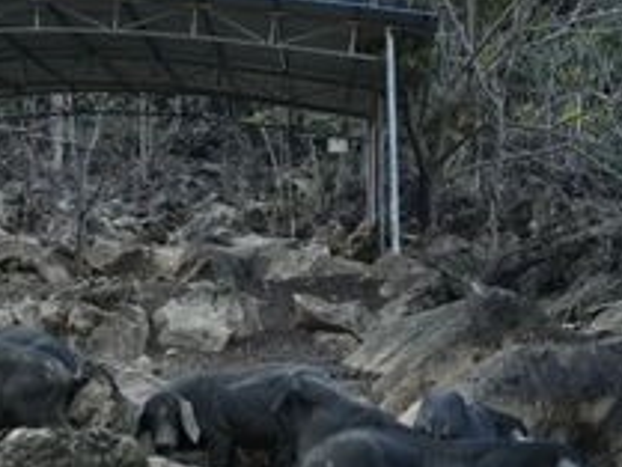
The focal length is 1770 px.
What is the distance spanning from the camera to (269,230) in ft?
135

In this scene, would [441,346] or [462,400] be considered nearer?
[462,400]

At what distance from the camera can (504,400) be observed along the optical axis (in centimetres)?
1205

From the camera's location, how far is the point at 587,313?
18.3 metres

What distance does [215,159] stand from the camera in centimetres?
5418

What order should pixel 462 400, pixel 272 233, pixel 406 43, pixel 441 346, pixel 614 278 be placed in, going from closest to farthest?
pixel 462 400 < pixel 441 346 < pixel 614 278 < pixel 406 43 < pixel 272 233

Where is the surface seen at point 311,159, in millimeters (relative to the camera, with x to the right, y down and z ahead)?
(-12, -1882, 44909)

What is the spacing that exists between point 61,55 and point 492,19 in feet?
23.2

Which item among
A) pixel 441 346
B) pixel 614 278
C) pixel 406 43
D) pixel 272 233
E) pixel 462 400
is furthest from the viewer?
pixel 272 233

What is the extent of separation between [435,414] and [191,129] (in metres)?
43.6

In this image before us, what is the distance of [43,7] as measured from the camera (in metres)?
26.2

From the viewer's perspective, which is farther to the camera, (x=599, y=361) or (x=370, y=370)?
(x=370, y=370)

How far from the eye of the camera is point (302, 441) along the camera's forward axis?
34.2 ft

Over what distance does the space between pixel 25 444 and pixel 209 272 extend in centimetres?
1867

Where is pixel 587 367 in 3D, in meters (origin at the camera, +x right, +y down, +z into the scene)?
(1.86, 0.91, 12.11)

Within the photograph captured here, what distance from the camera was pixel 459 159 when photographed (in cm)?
3617

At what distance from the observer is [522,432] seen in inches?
425

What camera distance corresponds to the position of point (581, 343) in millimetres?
13219

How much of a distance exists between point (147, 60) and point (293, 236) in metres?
9.87

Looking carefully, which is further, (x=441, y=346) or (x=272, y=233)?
(x=272, y=233)

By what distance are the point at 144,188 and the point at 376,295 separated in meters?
24.4

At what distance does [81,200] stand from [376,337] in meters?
12.9

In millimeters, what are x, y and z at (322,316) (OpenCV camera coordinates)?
(137, 992, 21063)
